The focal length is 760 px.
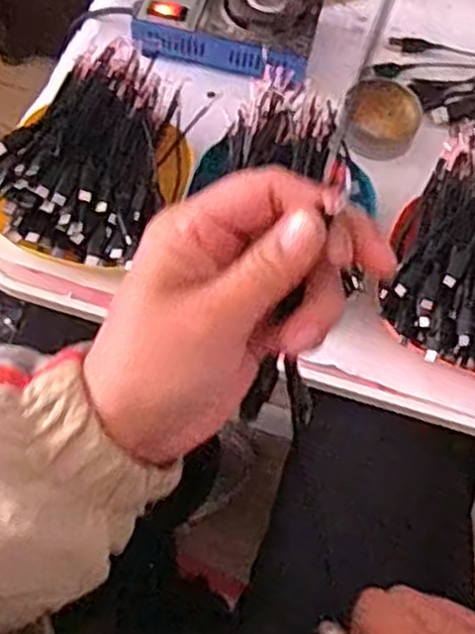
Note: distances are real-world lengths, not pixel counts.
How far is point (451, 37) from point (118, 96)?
12.65 inches

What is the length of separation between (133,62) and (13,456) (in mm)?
382

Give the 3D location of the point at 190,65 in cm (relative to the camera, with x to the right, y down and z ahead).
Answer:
(-3.7, -19.9, 58.6)

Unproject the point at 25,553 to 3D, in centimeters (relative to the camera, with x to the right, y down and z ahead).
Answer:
(-7.5, 8.2, 27.9)

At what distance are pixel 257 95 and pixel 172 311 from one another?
1.065 feet

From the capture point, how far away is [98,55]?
569mm

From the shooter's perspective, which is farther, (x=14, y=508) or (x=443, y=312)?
(x=443, y=312)

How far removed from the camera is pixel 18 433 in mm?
281

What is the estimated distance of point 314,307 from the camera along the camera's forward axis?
0.29 metres

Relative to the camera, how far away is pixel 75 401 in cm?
28.3

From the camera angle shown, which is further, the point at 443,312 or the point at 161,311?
the point at 443,312

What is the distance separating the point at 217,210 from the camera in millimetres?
284

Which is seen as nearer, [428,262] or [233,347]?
[233,347]

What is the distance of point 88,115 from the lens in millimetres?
531

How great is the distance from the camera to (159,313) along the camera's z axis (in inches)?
10.92

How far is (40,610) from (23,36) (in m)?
1.11

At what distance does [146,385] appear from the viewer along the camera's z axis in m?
0.28

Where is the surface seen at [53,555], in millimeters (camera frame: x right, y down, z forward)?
(-67, 86, 289)

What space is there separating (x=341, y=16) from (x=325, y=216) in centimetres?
47.4

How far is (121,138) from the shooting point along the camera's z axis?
0.54 metres

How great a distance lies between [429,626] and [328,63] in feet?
1.50
